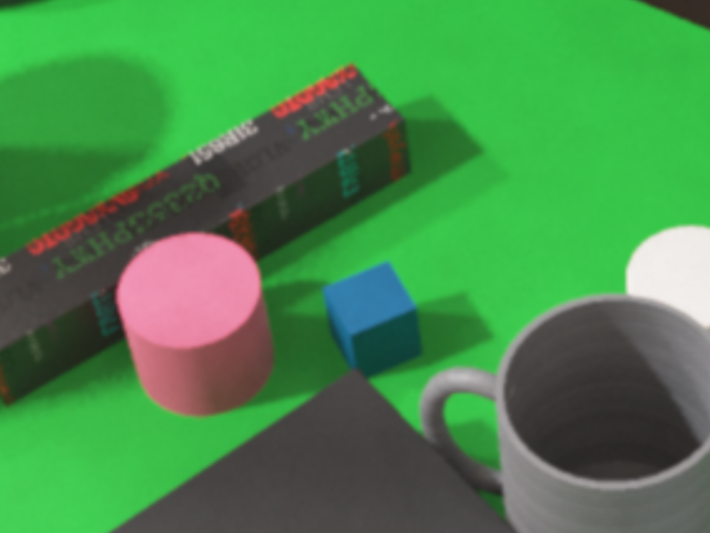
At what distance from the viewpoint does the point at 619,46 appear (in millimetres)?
1213

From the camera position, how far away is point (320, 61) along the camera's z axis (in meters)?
1.224

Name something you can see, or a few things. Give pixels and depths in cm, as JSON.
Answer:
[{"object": "mug", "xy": [609, 424], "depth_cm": 104.7}]

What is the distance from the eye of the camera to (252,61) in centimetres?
122.8

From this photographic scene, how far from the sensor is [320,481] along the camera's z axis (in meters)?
1.016

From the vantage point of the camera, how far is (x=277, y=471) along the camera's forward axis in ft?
3.348

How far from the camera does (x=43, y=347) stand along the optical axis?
43.55 inches
